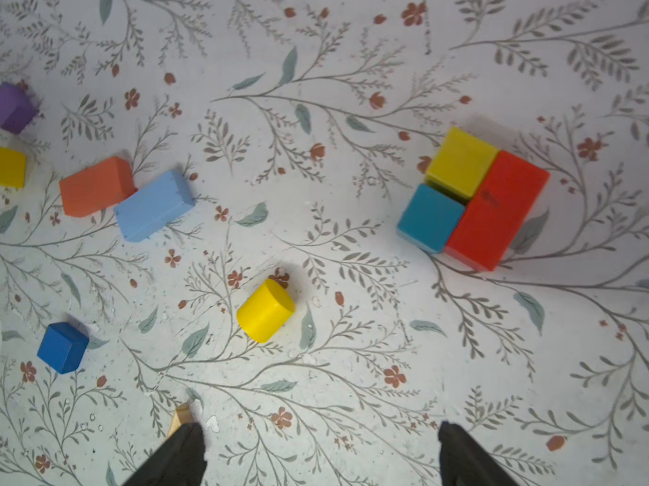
Input: Viewed upside down, would the purple block at [13, 111] look higher in the photo than the yellow cylinder at [266, 310]?
Output: no
Input: Looking from the bottom of the picture upward, is the blue cube at [432, 215] seen later than the purple block at [13, 111]?
Output: no
Input: If the photo is flipped horizontally, on which side of the blue cube at [432, 215] would the purple block at [13, 111] appear: left or right?
Output: right
Input: To push the skewed top yellow cube at [463, 160] toward the gripper, which side of it should your hand go on, right or left, as seen from the camera?
Output: right
Input: If a robot asked for the item further left, in the camera's view, chose wrongly, which did it take, the yellow cylinder at [266, 310] or the skewed top yellow cube at [463, 160]?
Output: the skewed top yellow cube
Input: If a caption for this image read 'the yellow cylinder at [266, 310] is on the left, the purple block at [13, 111] is on the right', would the caption contain an error?
Output: yes
